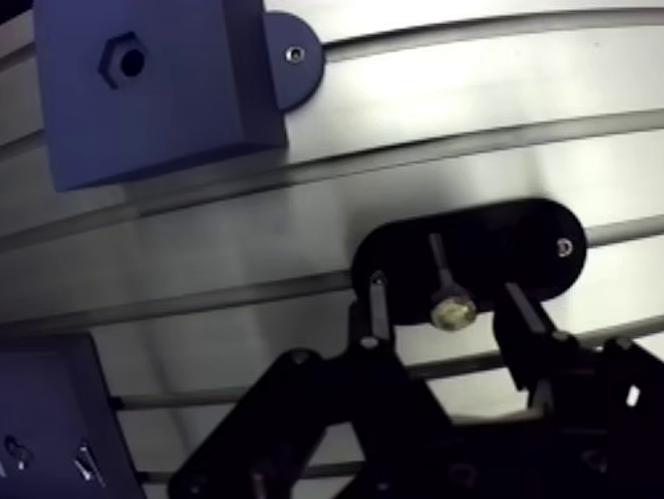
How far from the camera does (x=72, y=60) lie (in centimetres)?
15.2

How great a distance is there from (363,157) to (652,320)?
166 mm

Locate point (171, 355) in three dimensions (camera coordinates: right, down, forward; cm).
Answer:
(-8.1, 5.3, 24.5)

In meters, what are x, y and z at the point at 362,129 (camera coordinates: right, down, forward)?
(0.013, -0.051, 0.214)

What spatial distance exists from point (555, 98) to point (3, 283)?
307mm

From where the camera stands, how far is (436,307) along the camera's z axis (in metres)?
0.172

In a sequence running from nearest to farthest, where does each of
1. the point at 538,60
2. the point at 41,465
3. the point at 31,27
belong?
1. the point at 538,60
2. the point at 31,27
3. the point at 41,465

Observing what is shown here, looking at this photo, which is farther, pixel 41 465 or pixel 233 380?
pixel 41 465

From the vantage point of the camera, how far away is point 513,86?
0.202 m

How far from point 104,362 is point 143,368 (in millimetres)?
25

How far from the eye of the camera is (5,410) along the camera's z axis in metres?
0.263

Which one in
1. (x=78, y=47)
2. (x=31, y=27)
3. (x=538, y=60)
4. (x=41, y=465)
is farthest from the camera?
(x=41, y=465)

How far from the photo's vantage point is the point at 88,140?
0.157m

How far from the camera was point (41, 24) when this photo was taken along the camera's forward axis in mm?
151

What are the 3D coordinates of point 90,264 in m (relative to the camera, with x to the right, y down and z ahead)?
(-0.125, 0.008, 0.242)

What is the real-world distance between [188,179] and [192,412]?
0.119 metres

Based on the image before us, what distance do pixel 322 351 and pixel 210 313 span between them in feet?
0.186

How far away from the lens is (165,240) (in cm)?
23.5

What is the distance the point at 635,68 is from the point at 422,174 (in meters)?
0.114

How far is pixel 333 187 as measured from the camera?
0.221 metres

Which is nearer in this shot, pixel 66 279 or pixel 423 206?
pixel 423 206

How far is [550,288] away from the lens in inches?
8.04

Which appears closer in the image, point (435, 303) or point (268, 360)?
point (435, 303)
